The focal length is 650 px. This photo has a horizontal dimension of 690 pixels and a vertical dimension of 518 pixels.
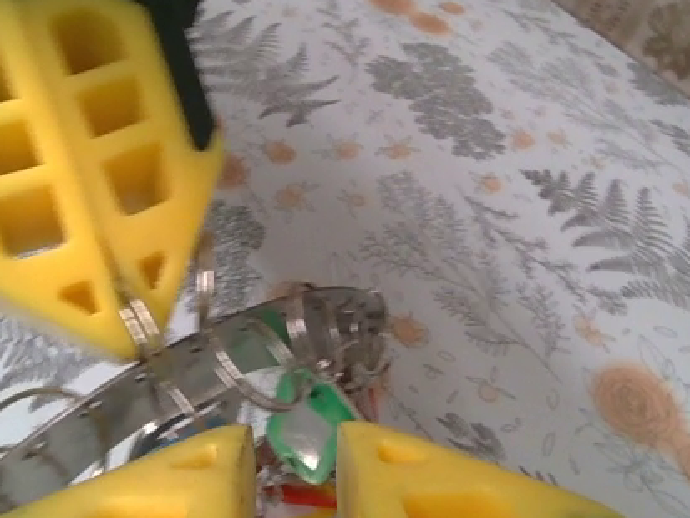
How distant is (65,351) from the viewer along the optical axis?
11.56 inches

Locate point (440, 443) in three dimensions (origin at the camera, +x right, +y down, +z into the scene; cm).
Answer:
(4.3, 8.4, 31.0)

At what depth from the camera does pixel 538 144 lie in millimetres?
463

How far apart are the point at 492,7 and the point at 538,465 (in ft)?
1.342

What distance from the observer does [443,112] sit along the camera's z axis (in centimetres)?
46.3

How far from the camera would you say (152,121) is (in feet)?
0.351

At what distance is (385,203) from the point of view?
0.397m

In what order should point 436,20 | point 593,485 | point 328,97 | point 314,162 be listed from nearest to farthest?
1. point 593,485
2. point 314,162
3. point 328,97
4. point 436,20

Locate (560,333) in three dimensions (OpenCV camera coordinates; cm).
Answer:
(11.5, 3.9, 36.4)

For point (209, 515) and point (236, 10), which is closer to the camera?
point (209, 515)

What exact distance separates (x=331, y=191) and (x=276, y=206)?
1.47 inches

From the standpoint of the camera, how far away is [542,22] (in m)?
0.573

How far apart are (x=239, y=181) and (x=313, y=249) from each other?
63mm

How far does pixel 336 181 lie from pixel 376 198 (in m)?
0.026

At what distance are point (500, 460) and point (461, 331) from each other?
2.64 inches

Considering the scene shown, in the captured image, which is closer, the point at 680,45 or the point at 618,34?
the point at 680,45

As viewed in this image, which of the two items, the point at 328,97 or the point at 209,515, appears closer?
the point at 209,515

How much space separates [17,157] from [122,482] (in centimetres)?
5.8

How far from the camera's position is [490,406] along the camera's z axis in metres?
0.327

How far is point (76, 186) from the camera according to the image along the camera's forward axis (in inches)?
3.97

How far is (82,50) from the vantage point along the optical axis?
10.7 centimetres

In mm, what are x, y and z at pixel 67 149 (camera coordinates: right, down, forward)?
(-44, -17, 100)

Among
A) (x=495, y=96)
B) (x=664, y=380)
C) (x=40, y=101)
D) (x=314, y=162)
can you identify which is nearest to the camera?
(x=40, y=101)
